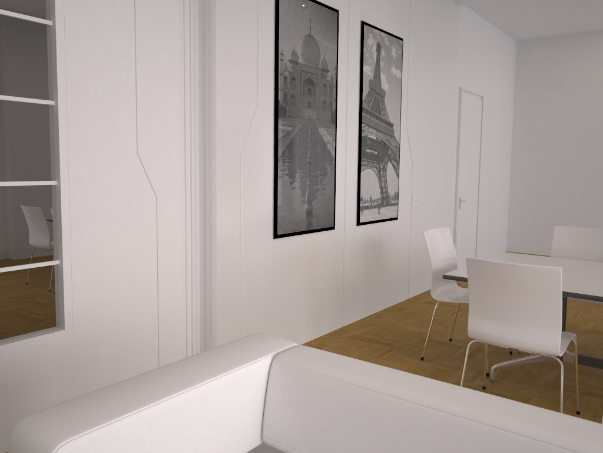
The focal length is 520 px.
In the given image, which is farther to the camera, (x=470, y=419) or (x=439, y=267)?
(x=439, y=267)

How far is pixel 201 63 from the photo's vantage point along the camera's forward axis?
330cm

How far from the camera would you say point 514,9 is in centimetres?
692

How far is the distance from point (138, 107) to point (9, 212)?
35.6 inches

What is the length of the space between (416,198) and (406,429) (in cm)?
451

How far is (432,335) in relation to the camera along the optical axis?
14.4ft

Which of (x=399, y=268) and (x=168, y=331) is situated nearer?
(x=168, y=331)

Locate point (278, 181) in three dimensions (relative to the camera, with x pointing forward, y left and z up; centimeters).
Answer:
(375, 16, 24)

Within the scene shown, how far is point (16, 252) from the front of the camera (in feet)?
8.38

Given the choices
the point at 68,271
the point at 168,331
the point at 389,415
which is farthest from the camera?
the point at 168,331

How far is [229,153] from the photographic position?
3364 mm

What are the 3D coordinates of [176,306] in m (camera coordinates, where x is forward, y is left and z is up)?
(3.31, 0.79, -0.58)

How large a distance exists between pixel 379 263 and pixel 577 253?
1701mm

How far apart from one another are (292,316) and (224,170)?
52.1 inches

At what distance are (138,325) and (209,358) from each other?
5.86 feet

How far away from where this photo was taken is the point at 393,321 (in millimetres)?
4789

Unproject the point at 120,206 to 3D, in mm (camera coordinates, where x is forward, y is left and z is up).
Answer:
(2945, 1021, 50)

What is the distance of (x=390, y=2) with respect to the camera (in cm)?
488

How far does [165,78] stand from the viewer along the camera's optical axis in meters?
3.13

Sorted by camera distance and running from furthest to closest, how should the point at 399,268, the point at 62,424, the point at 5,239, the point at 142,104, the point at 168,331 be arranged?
the point at 399,268 > the point at 168,331 > the point at 142,104 > the point at 5,239 > the point at 62,424

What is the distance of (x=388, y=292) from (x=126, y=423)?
4.30 meters

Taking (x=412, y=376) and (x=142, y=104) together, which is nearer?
(x=412, y=376)

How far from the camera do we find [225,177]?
11.0ft
